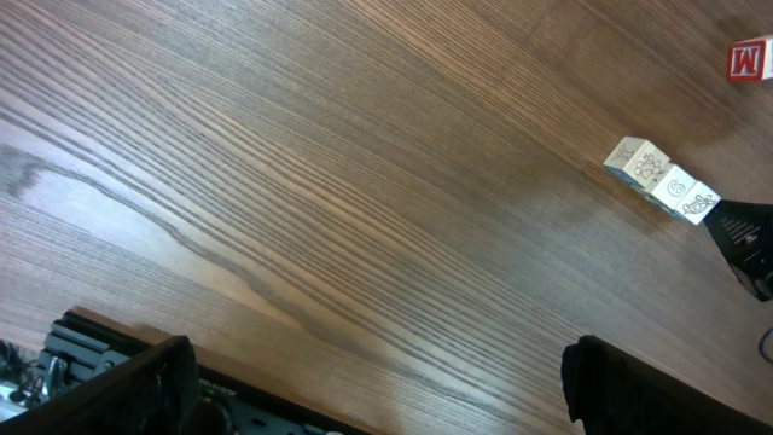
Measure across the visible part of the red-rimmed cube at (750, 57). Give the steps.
Real size: about 3.2 cm
Edges: (750, 40), (750, 80)
Apparent size = 80 - 40 = 40 px
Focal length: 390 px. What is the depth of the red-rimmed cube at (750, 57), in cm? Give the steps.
Distance = focal length * real size / apparent size = 390 * 3.2 / 40 = 31.2 cm
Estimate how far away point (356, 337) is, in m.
0.387
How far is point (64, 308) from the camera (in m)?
0.355
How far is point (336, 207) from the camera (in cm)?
34.5
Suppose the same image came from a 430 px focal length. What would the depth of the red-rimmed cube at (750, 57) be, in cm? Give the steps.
Distance = focal length * real size / apparent size = 430 * 3.2 / 40 = 34.4 cm
